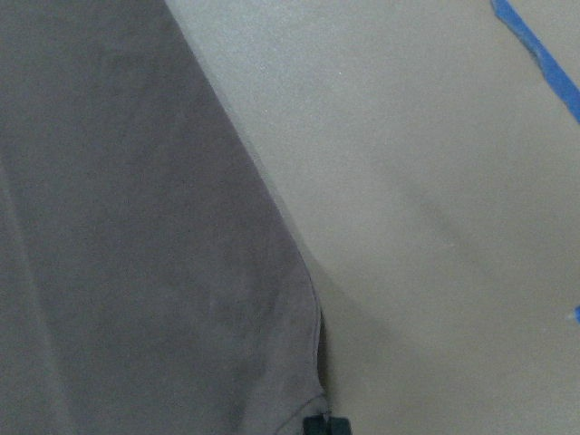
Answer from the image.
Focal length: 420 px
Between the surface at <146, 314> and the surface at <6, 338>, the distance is 7.4 cm.
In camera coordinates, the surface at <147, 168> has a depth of 21.9 cm.
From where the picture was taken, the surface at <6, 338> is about 21.0 cm away.
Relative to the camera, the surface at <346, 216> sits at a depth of 20.4 cm.
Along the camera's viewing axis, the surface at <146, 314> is 20.5 cm out.
